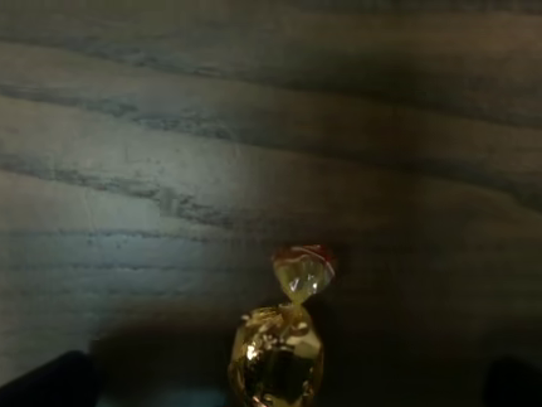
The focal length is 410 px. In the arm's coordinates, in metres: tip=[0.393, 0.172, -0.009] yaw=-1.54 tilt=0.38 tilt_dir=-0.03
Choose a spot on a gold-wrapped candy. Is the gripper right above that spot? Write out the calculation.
Gold-wrapped candy: at (277, 357)
Where the gripper would land: (299, 355)
Offset right in the picture ≈ -0.005 m
Offset up in the picture ≈ 0.003 m
Picture right, in the arm's axes = (cos(yaw), sin(yaw)) = (cos(-1.54), sin(-1.54)) = (0.031, -1.000)
Picture up, in the arm's axes = (-sin(yaw), cos(yaw)) = (1.000, 0.031)
Move = offset right * picture right + offset up * picture up = -0.005 * (0.031, -1.000) + 0.003 * (1.000, 0.031) = (0.003, 0.005) m
Goal = tip + move = (0.393, 0.172) + (0.003, 0.005) = (0.396, 0.177) m
Length of the move = sqrt(0.003^2 + 0.005^2) = 0.006 m
Lined up (within 0.02 m)? 0.006 < 0.02, so yes
